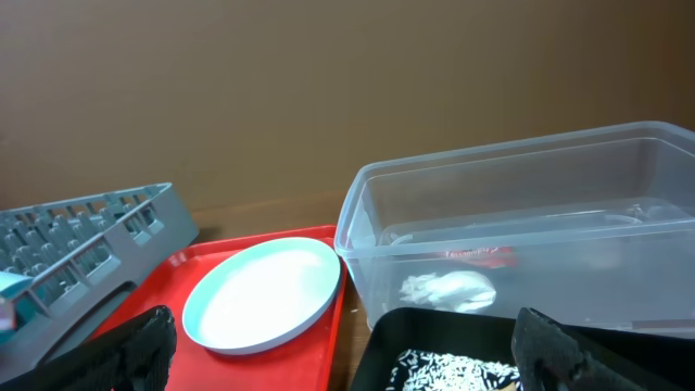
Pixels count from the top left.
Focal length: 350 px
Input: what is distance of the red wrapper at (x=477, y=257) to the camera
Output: Somewhere near 25.5 cm.
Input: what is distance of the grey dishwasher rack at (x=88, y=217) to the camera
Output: Somewhere near 62.2 cm.
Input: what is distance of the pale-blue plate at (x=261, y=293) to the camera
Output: Somewhere near 41.9 cm.
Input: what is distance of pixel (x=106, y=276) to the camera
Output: Somewhere near 45.1 cm.
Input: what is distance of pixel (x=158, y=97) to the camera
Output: Somewhere near 63.5 cm.
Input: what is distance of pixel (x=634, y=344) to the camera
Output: Somewhere near 22.1 cm.
